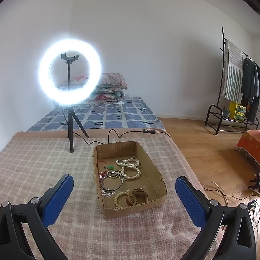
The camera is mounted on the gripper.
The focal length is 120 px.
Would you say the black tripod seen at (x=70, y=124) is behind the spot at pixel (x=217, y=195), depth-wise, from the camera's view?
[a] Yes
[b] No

b

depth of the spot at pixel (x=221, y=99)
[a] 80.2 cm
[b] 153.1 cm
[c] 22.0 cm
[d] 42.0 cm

b

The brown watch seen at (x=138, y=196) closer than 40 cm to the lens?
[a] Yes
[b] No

a

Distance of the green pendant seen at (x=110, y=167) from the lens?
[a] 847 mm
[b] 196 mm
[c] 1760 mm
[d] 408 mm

d

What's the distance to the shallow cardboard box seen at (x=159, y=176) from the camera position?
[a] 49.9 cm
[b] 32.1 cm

b

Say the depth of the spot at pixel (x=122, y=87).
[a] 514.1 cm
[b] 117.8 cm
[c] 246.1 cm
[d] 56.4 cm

b

